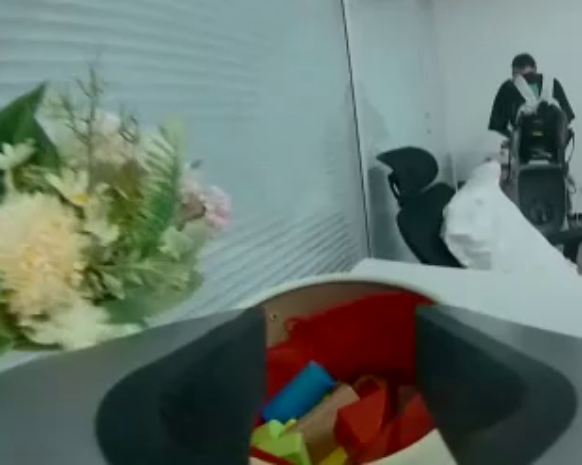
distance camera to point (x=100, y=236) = 13.3 cm
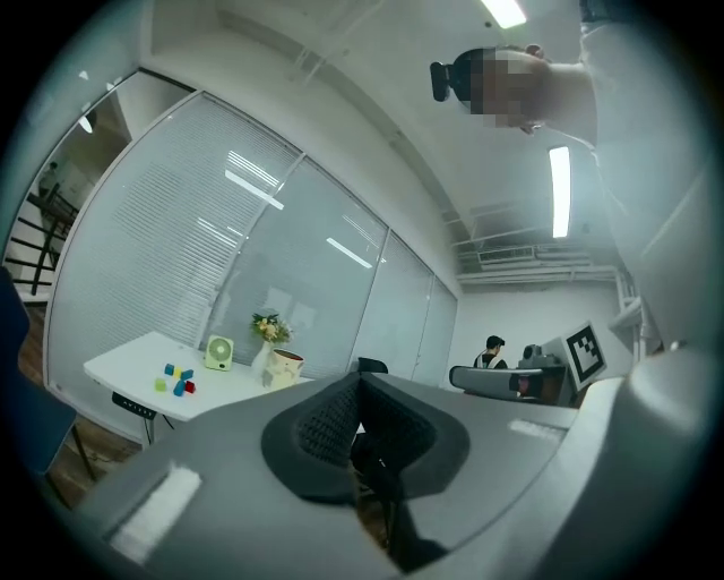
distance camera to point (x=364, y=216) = 149.5 cm
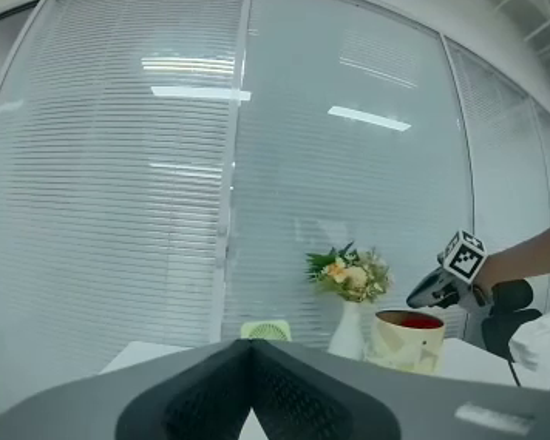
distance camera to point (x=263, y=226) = 71.0 cm
